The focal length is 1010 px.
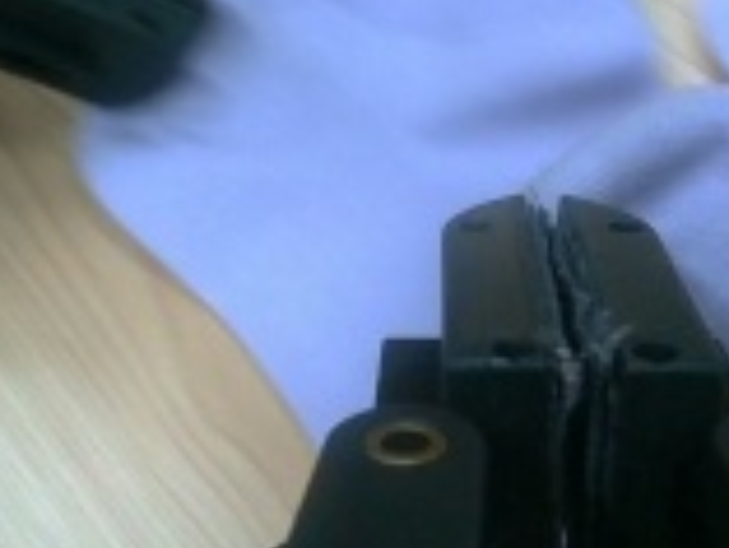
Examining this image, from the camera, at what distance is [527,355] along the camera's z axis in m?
0.07

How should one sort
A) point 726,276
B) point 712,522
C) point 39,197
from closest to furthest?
1. point 712,522
2. point 726,276
3. point 39,197

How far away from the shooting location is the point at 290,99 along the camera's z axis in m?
0.18

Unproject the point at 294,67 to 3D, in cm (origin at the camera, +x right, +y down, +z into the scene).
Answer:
(-1.2, -3.7, 17.9)

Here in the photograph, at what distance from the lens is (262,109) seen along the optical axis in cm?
17.8

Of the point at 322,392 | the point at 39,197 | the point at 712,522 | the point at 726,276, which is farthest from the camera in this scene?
the point at 39,197

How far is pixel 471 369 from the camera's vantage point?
73 mm

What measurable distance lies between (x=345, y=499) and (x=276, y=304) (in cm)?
10.0

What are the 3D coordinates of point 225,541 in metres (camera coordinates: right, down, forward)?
(-0.020, 0.040, 0.154)

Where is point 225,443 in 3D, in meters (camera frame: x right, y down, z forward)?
(-0.021, 0.026, 0.160)

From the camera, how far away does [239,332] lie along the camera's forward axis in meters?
0.16

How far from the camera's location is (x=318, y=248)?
0.17 m

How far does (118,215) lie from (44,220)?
17 millimetres

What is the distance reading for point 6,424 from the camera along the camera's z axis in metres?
0.17

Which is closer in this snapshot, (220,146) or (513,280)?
(513,280)

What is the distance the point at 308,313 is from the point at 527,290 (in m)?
0.09

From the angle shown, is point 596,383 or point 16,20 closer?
point 596,383

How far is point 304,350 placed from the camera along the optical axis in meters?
0.16

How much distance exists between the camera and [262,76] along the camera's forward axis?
18.1 centimetres

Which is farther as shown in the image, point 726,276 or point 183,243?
point 183,243

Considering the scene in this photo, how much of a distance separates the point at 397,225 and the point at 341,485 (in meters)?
0.10

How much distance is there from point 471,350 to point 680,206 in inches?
1.31

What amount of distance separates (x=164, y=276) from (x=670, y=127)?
0.10m
